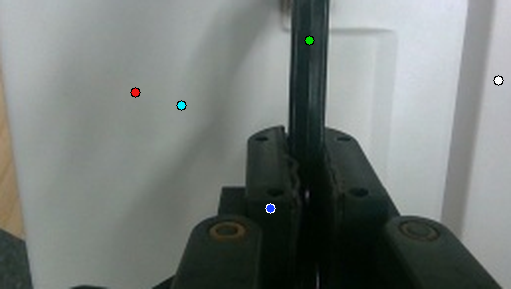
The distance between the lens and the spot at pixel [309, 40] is 89 mm.
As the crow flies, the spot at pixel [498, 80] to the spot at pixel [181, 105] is 137 mm.
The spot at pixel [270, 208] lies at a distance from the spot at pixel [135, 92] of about 125 mm.
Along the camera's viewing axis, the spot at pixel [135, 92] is 186 mm out.
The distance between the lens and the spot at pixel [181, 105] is 187 mm.
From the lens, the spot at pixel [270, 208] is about 79 mm away.
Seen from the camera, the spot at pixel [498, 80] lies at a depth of 184 mm.
